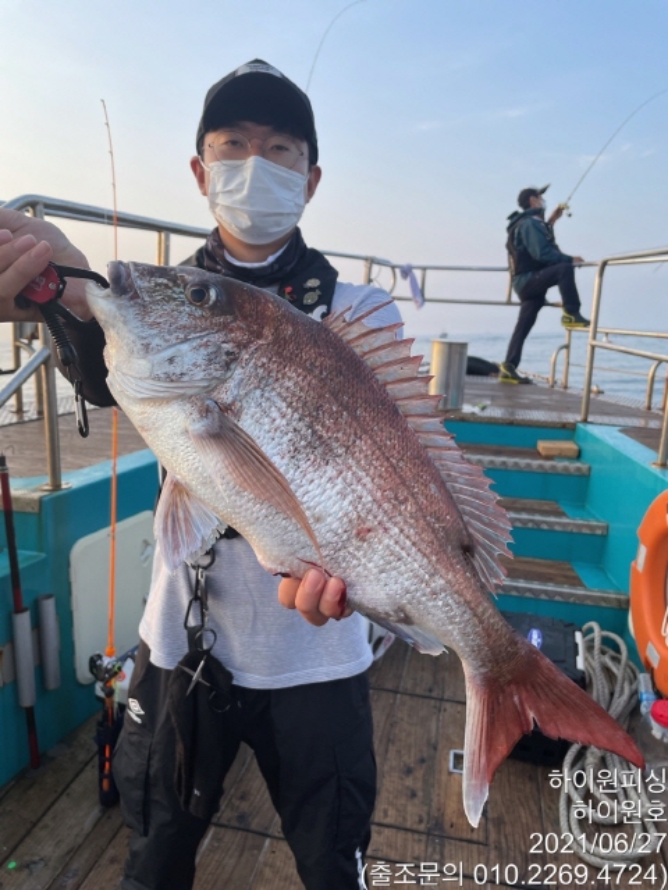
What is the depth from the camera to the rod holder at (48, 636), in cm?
239.3
